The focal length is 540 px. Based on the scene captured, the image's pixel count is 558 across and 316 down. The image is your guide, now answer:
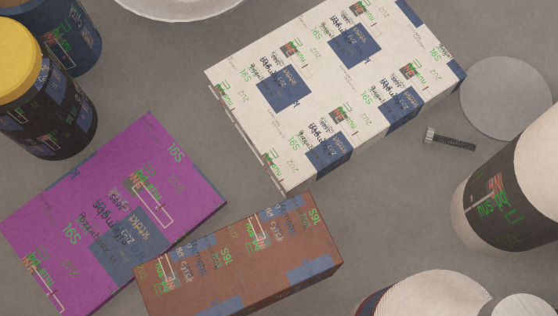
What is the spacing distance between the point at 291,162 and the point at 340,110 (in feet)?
0.242

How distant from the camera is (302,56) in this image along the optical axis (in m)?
0.551

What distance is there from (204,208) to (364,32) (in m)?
0.245

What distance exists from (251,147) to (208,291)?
0.607 ft

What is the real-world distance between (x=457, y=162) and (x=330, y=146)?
0.456 feet

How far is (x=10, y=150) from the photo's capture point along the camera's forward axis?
558 millimetres

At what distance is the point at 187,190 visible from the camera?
0.529 meters

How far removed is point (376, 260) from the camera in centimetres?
52.0

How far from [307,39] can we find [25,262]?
1.154ft

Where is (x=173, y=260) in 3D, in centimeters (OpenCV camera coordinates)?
(-8.3, 8.0, 42.0)

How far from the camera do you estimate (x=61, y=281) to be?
0.502 meters

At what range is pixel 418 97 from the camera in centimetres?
53.6

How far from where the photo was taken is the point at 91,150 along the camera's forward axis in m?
0.557

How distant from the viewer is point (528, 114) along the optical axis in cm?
56.3

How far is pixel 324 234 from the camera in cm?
42.6

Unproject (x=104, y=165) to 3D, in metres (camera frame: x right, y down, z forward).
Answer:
(-0.174, 0.008, 0.537)

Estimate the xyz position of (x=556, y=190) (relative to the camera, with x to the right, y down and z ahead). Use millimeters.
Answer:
(180, 21, 344)
